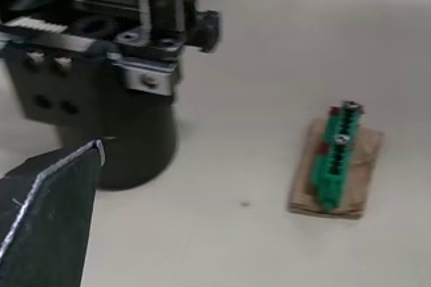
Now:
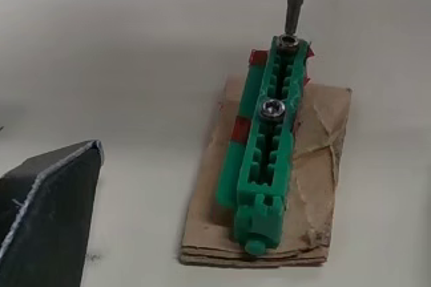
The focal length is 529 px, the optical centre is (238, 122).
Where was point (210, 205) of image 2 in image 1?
[306, 184]
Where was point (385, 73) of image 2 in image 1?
[404, 125]
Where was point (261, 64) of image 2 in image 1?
[335, 114]
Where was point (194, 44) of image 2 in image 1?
[294, 96]
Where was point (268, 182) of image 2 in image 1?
[337, 175]
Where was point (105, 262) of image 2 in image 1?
[251, 207]
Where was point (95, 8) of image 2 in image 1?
[233, 67]
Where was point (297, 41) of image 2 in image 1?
[356, 105]
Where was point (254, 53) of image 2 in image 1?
[332, 108]
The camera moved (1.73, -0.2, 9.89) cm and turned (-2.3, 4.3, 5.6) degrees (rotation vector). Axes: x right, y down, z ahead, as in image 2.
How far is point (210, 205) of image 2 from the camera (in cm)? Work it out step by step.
Same point in image 1: (306, 184)
Lens distortion: small
Without the rotation = (306, 184) rotated by (2.3, -4.3, -5.6) degrees = (270, 157)
Disparity in x = 270 - 210 = 60 px
Pixels from centre = 270 - 238 = 32 px
Depth = (focal length * move right - pixels from centre * move ahead) / disparity = (529 * 1.73 - 32 * 9.89) / 60 = (915.17 - 316.48) / 60 = 598.69 / 60 = 10.0 cm
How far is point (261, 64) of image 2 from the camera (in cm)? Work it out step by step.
Same point in image 1: (335, 114)
Lens distortion: small
Without the rotation = (335, 114) rotated by (2.3, -4.3, -5.6) degrees = (292, 86)
Disparity in x = 292 - 261 = 31 px
Pixels from centre = 292 - 238 = 54 px
Depth = (focal length * move right - pixels from centre * move ahead) / disparity = (529 * 1.73 - 54 * 9.89) / 31 = (915.17 - 534.06) / 31 = 381.11 / 31 = 12.3 cm
